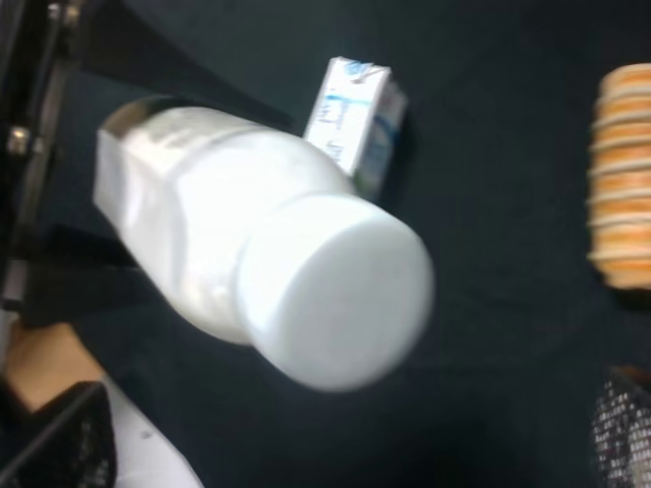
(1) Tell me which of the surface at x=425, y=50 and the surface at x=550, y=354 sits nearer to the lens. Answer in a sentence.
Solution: Of the surface at x=550, y=354 and the surface at x=425, y=50, the one nearer the lens is the surface at x=550, y=354.
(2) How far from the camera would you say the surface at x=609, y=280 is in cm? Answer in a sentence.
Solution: The distance from the camera to the surface at x=609, y=280 is 39.3 cm.
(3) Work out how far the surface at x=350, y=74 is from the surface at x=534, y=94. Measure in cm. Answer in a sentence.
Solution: The segment joining the surface at x=350, y=74 and the surface at x=534, y=94 has a length of 14.0 cm.
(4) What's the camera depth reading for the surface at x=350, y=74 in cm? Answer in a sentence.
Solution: The camera is separated from the surface at x=350, y=74 by 41.7 cm.
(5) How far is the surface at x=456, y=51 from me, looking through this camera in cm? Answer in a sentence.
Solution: The surface at x=456, y=51 lies at roughly 47.4 cm from the camera.
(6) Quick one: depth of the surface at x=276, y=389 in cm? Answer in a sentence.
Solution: The surface at x=276, y=389 has a depth from the camera of 46.3 cm.
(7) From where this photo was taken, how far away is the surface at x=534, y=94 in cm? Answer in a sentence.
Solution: The range from the camera to the surface at x=534, y=94 is 45.2 cm.
